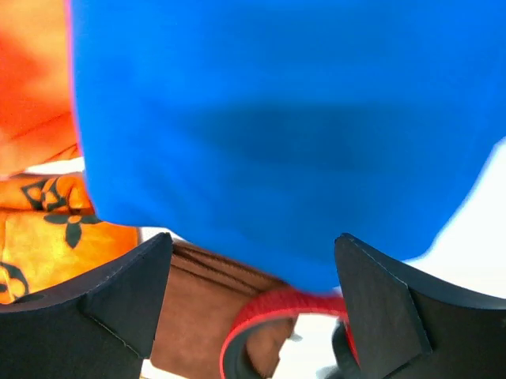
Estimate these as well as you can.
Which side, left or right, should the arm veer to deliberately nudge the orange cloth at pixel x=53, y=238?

left

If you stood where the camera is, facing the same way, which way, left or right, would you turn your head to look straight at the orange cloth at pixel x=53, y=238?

left

